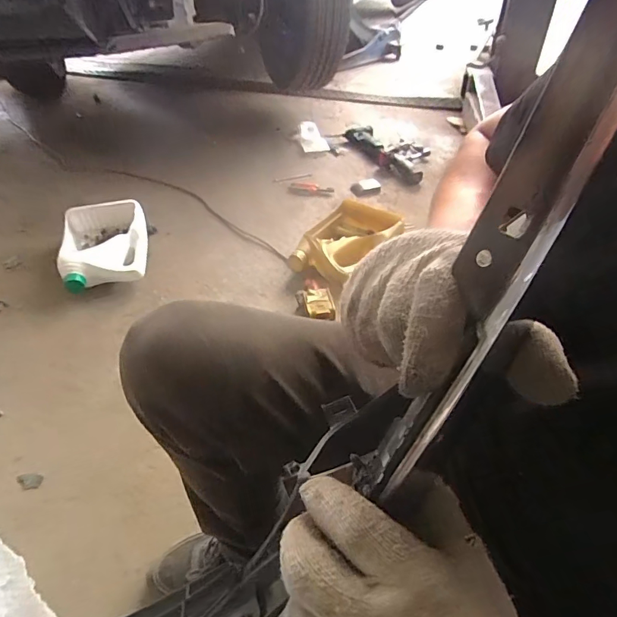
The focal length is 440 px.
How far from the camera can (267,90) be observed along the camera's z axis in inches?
87.77

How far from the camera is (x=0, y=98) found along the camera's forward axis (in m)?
2.14

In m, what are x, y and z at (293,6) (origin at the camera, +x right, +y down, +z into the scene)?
(-0.052, -1.027, 1.494)

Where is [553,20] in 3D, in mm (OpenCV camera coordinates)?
(988, -1163, 1773)

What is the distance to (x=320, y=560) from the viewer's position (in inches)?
7.58

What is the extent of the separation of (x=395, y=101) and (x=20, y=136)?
170.0cm

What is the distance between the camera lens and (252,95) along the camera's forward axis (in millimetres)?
2168

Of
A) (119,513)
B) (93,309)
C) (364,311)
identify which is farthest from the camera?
(93,309)

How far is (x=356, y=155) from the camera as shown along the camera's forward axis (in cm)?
169.4

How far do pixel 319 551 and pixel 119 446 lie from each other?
71.0 cm

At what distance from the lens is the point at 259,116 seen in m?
1.93

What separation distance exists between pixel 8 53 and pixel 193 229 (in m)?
0.93

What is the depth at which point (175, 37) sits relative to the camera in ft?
4.34

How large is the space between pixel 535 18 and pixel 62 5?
175.7 cm

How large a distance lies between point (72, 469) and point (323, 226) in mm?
839

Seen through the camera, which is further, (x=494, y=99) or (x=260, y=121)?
(x=260, y=121)

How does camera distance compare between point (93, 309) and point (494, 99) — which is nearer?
point (93, 309)

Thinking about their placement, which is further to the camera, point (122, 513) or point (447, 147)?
point (447, 147)

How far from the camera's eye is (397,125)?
1891 mm

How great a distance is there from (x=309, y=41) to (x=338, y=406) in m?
1.70

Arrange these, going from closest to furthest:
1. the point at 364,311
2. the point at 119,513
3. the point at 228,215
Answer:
the point at 364,311 → the point at 119,513 → the point at 228,215

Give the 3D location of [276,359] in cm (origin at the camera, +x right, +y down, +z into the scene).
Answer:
(-2.6, 4.2, 35.7)

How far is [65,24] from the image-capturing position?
131.9 centimetres
